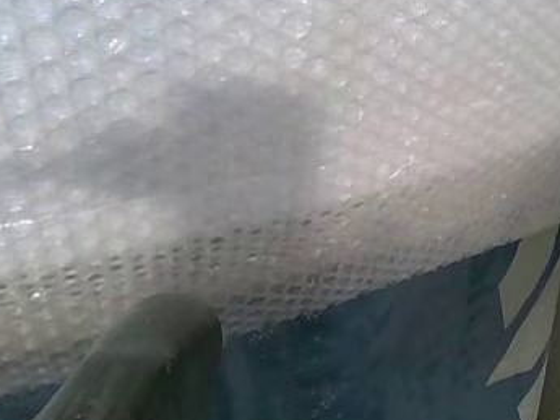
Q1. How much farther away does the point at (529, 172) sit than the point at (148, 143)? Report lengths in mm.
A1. 97 millimetres

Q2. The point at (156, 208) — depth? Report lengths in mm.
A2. 220 millimetres

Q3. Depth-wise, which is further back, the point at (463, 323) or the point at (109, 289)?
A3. the point at (463, 323)

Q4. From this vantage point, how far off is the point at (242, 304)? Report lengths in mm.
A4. 272 millimetres

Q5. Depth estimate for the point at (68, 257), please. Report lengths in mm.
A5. 219 millimetres

